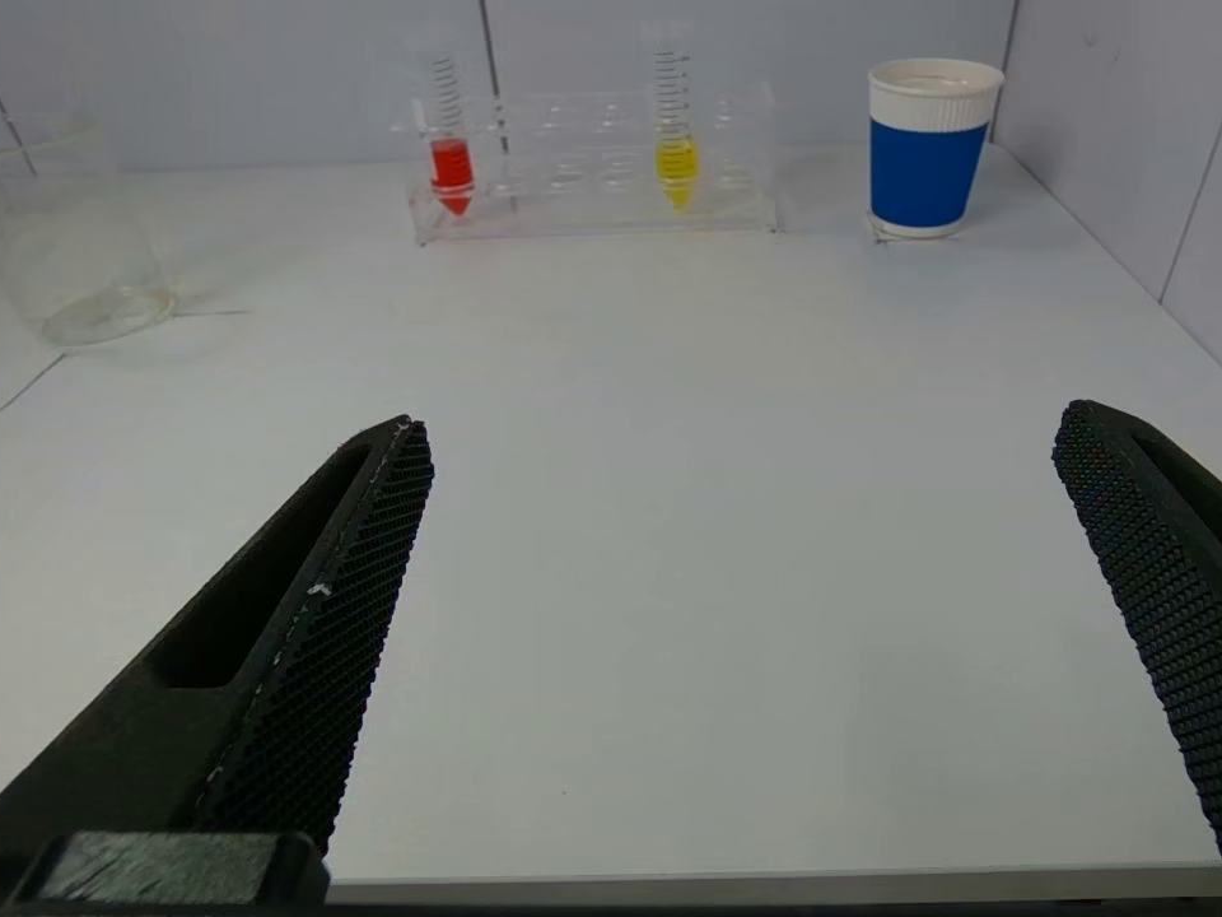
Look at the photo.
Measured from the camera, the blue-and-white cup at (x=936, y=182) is 49.3 cm away.
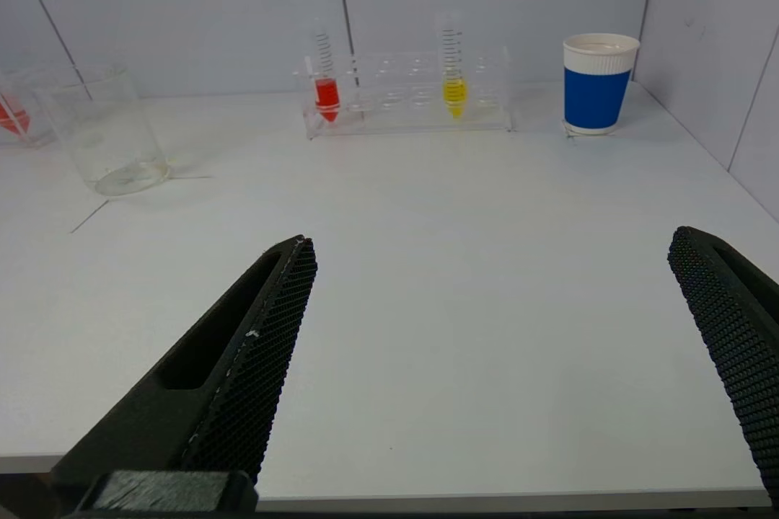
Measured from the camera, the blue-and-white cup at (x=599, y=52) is 45.8 cm away.
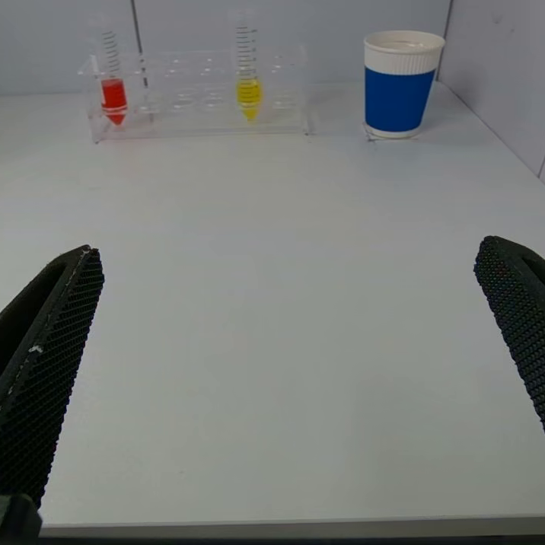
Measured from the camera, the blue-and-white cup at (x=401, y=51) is 45.7 cm away.
